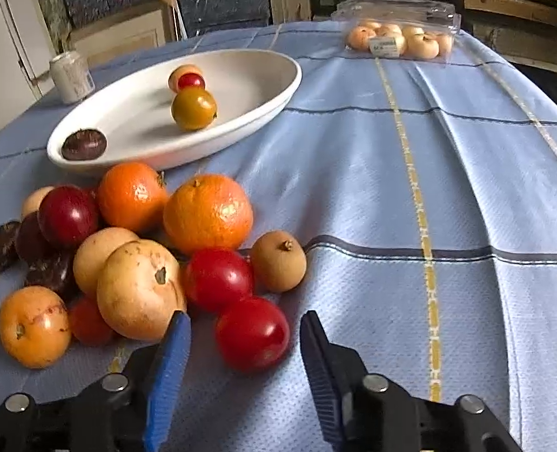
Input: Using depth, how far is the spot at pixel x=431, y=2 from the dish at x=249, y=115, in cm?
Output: 37.4
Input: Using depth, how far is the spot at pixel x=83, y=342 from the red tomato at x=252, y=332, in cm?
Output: 9.0
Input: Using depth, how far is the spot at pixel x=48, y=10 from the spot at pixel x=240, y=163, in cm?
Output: 173.3
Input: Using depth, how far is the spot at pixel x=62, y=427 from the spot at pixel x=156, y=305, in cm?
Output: 7.5
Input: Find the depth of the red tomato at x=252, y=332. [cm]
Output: 12.1
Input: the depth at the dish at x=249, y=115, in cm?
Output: 21.6
